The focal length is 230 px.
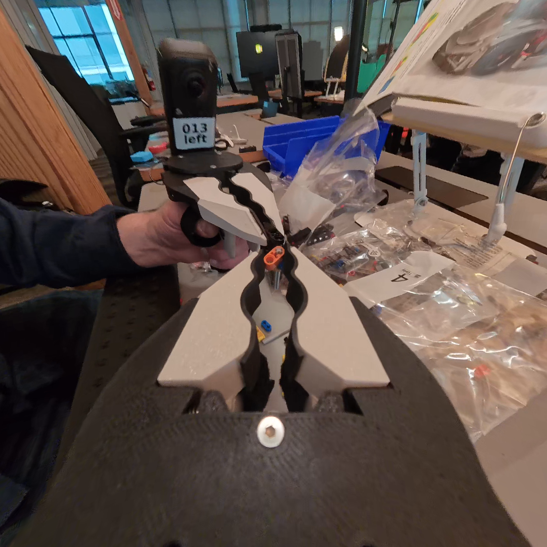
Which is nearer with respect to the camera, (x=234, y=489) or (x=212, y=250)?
(x=234, y=489)

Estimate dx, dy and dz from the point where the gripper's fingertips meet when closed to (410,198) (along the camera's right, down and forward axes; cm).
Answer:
(29.1, -14.3, 33.4)

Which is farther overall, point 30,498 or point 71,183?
point 71,183

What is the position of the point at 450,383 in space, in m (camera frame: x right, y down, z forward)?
(0.141, 0.087, 0.182)

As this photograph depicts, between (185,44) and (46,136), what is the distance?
0.560m

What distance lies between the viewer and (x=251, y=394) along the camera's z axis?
20.8 centimetres

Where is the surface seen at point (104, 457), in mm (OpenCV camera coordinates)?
(-36, 39, 49)

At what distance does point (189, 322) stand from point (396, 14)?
8.429 ft

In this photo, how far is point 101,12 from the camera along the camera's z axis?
4404 mm

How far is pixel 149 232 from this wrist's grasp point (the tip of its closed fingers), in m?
0.196

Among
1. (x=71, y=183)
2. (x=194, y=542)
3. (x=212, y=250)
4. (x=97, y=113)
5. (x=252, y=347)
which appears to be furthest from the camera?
(x=97, y=113)

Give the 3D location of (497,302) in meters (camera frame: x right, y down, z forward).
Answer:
(0.228, 0.030, 0.234)

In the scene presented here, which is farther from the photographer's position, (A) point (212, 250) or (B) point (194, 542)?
(A) point (212, 250)

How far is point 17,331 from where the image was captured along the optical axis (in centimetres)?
37.9

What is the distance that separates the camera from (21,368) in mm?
336

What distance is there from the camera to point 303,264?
0.378 ft

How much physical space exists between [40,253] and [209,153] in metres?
0.253

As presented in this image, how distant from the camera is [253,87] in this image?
3927 millimetres

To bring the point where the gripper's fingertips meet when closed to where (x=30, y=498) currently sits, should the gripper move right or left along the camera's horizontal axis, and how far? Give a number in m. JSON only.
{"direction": "left", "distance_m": 0.259}

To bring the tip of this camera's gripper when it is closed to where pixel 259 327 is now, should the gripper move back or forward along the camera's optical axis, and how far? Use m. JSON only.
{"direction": "forward", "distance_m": 0.119}

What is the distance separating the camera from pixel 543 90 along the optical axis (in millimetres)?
201

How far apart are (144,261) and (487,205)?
0.611m

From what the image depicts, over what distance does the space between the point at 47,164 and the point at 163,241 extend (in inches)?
19.92

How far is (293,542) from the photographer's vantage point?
3.6 centimetres

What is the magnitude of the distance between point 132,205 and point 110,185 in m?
1.998

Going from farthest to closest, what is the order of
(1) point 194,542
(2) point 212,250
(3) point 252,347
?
(2) point 212,250 > (3) point 252,347 > (1) point 194,542

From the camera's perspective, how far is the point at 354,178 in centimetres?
47.0
